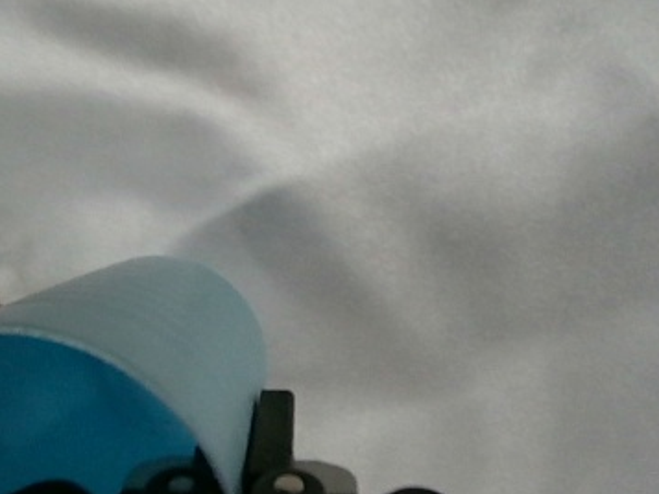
Comparing the point at (x=113, y=454) with the point at (x=384, y=299), the nearer to the camera is the point at (x=113, y=454).
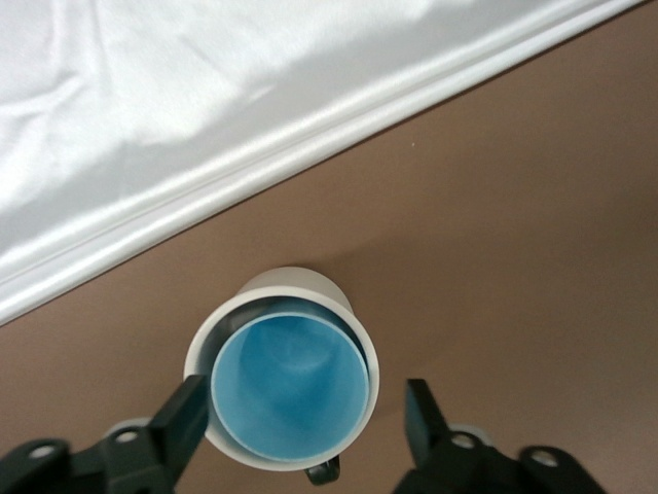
Comparing the point at (x=451, y=463) with the point at (x=67, y=406), the nearer to the camera is the point at (x=451, y=463).
